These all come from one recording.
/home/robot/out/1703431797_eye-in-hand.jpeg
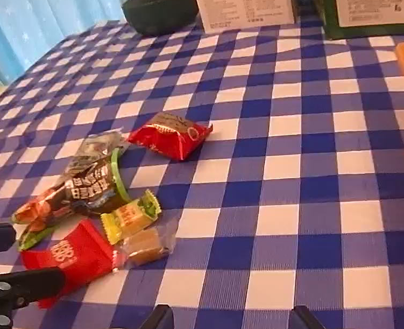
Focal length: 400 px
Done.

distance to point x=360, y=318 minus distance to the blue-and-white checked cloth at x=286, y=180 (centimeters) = -9.8
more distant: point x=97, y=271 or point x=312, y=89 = point x=312, y=89
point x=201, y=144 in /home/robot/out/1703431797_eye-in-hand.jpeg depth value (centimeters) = 35.2
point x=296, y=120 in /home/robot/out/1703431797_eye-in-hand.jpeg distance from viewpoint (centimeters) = 34.3
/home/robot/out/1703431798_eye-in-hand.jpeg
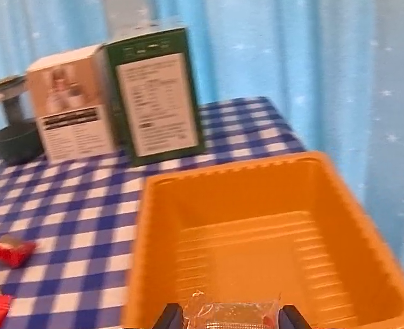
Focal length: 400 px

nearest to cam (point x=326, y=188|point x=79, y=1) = point x=326, y=188
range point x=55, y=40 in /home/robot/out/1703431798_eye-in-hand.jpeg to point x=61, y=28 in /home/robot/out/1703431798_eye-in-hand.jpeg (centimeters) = 3.4
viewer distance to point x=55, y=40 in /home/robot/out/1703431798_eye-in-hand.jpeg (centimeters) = 94.6
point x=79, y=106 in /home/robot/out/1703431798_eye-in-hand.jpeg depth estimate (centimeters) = 68.1
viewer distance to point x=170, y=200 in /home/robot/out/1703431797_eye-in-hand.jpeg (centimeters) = 30.5
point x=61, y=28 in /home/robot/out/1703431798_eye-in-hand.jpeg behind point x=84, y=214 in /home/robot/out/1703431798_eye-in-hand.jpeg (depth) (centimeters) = 39.3
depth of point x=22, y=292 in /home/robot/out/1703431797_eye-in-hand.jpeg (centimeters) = 18.2
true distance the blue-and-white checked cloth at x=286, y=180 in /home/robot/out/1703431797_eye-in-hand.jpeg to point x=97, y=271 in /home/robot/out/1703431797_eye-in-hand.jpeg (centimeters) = 14.8
